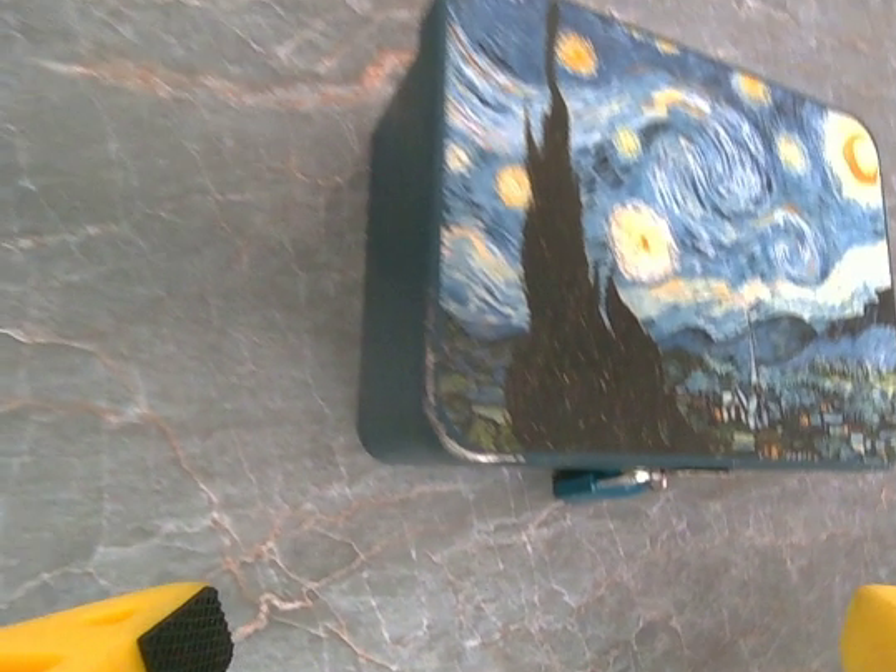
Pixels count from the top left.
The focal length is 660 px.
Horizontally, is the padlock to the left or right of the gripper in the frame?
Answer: Right
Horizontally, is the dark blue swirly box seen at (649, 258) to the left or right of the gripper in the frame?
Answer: Right
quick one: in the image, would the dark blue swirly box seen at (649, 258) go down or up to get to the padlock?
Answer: Down
